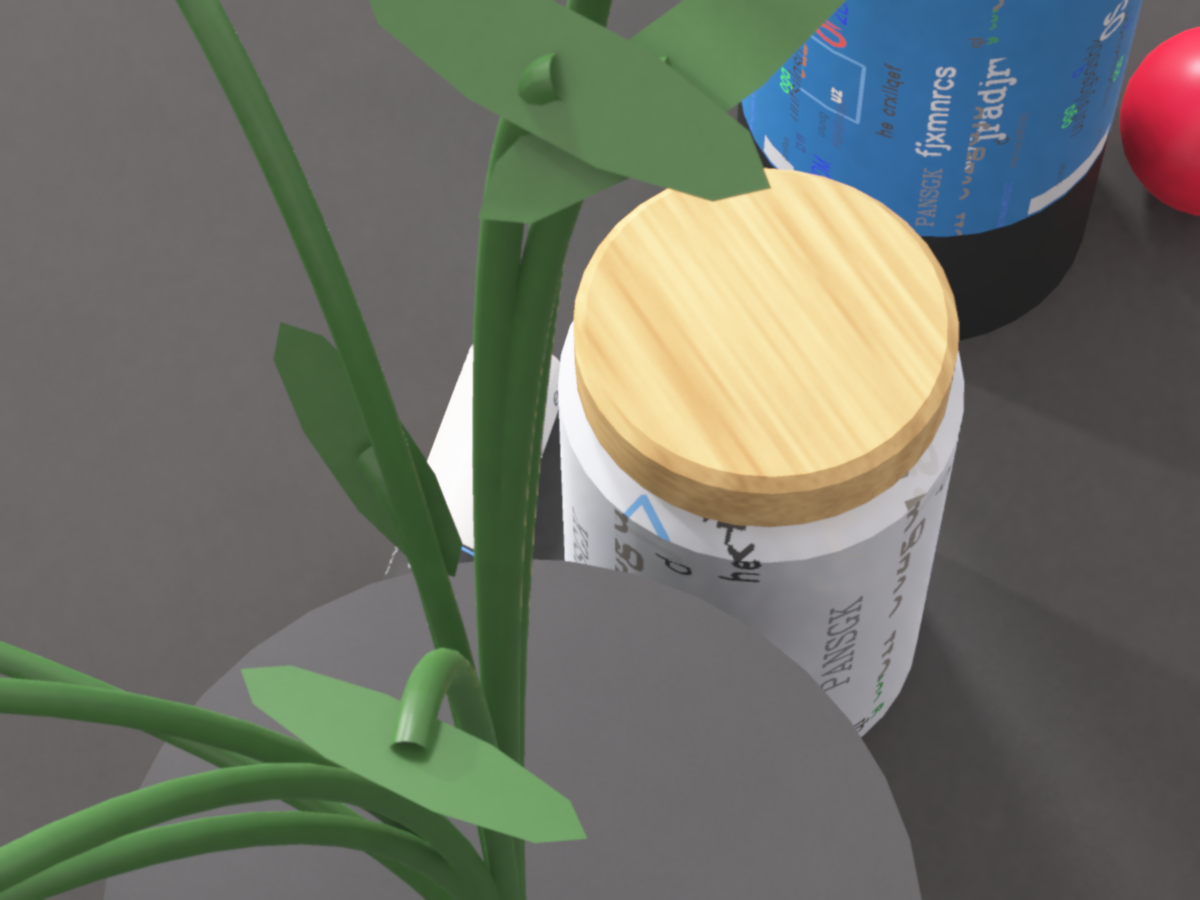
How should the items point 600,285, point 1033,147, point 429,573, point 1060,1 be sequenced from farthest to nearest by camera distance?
1. point 1033,147
2. point 1060,1
3. point 600,285
4. point 429,573

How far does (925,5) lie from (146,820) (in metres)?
0.260

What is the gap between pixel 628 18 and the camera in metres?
0.633

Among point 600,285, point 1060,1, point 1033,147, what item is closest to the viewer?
point 600,285

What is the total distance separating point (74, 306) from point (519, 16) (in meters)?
0.374

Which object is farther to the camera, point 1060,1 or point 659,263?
point 1060,1

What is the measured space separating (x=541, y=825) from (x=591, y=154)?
0.231 ft

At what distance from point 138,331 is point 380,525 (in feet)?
0.882

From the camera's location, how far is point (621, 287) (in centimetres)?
46.2

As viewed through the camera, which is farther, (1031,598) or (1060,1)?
(1031,598)

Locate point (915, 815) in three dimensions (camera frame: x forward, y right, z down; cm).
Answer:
(53.6, 6.0, 6.9)

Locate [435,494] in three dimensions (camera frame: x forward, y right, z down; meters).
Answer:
(0.333, -0.019, 0.005)

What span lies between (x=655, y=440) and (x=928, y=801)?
0.125 m

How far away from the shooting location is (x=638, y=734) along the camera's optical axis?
427 mm

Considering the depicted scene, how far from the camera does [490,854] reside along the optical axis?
0.379 metres

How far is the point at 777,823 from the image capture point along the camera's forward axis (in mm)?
420

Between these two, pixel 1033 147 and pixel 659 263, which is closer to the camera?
pixel 659 263

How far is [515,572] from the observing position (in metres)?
0.312

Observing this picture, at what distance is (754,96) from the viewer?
0.557m

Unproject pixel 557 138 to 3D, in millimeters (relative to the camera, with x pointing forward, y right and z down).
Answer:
(236, -4, -26)

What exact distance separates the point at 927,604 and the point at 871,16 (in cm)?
12.3

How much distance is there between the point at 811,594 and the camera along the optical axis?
471 mm

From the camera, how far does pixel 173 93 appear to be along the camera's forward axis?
24.53 inches
